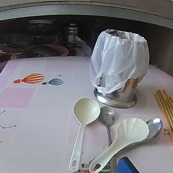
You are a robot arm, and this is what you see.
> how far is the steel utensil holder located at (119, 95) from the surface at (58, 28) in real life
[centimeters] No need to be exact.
roughly 74 centimeters
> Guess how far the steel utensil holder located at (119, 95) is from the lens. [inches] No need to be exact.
roughly 15 inches
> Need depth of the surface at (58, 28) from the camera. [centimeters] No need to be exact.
roughly 96 centimeters
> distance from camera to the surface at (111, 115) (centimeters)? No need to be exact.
roughly 35 centimeters
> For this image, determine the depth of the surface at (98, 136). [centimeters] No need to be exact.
roughly 30 centimeters
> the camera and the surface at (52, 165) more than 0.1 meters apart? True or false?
true
